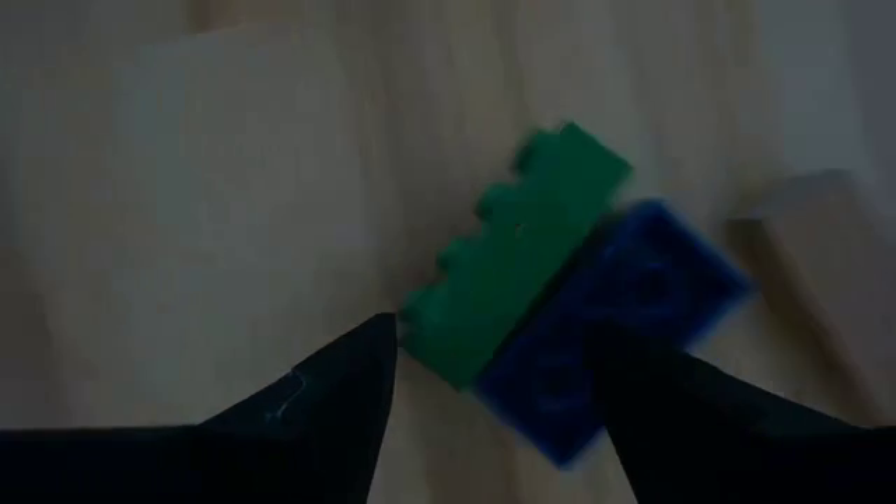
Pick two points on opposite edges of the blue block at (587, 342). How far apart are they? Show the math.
Actual span ≈ 6.2 cm
Opposite edges: (506, 421), (697, 238)
Span in the image = sqrt((697 - 506)^2 + (421 - 238)^2) = 265 px
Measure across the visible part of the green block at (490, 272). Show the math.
Actual span ≈ 6.2 cm
Opposite edges: (421, 360), (595, 140)
Span in the image = sqrt((595 - 421)^2 + (360 - 140)^2) = 280 px
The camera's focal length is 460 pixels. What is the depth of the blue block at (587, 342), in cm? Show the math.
Depth = focal length * actual span / span in the image = 460 * 6.2 / 265 = 10.8 cm
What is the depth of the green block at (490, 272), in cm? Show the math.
Depth = focal length * actual span / span in the image = 460 * 6.2 / 280 = 10.2 cm
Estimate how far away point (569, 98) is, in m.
0.132
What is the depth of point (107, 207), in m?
0.145
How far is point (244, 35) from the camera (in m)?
0.140
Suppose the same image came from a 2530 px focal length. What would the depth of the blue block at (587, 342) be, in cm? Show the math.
Depth = focal length * actual span / span in the image = 2530 * 6.2 / 265 = 59.2 cm
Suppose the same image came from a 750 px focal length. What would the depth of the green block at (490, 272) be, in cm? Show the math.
Depth = focal length * actual span / span in the image = 750 * 6.2 / 280 = 16.6 cm
